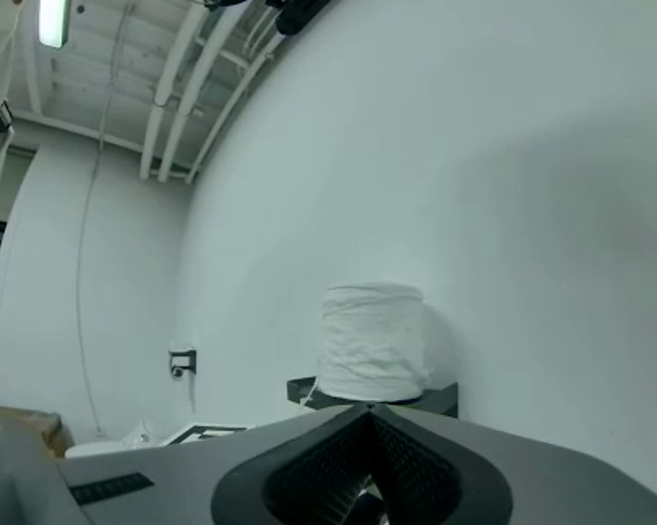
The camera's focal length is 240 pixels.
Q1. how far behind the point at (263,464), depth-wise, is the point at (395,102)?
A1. approx. 29.5 centimeters

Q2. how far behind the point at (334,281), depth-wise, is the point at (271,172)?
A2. approx. 30.4 centimeters

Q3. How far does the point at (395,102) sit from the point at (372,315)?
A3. approx. 35.1 centimeters

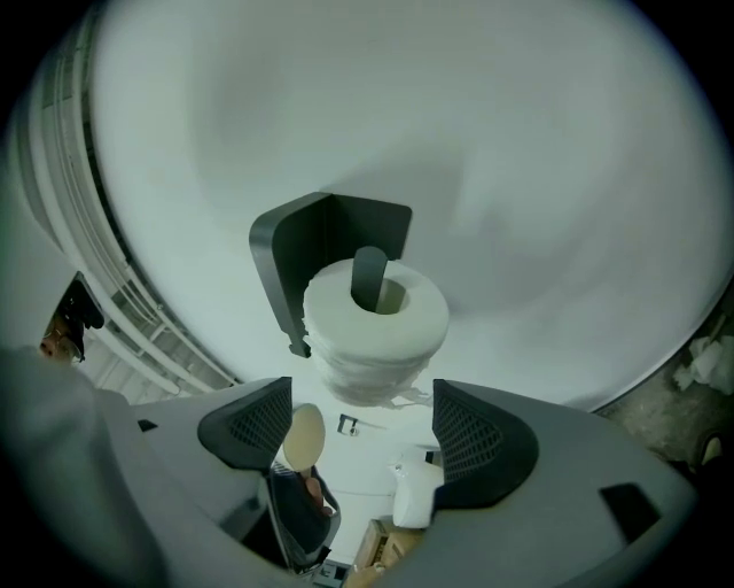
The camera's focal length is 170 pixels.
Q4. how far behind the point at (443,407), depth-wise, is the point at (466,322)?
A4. approx. 13.2 centimeters

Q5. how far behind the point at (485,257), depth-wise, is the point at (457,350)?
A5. approx. 9.9 centimeters

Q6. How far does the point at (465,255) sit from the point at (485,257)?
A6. approx. 2.1 centimeters

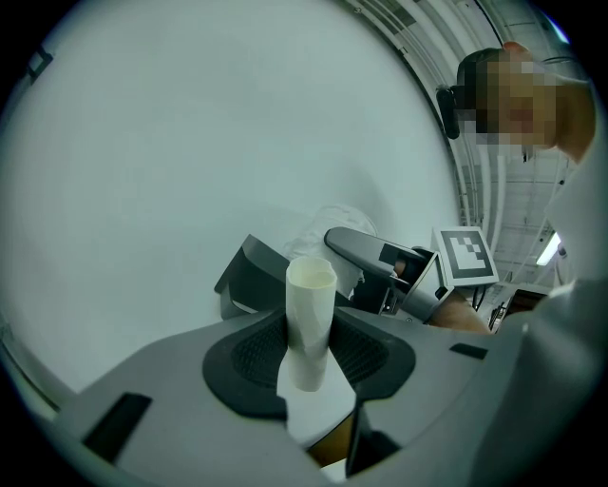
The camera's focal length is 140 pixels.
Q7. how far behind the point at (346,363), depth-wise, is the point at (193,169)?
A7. approx. 7.8 centimeters

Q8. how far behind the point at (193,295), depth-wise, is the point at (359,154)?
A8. approx. 11.8 centimeters

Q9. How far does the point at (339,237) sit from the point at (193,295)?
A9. approx. 21.1 centimeters

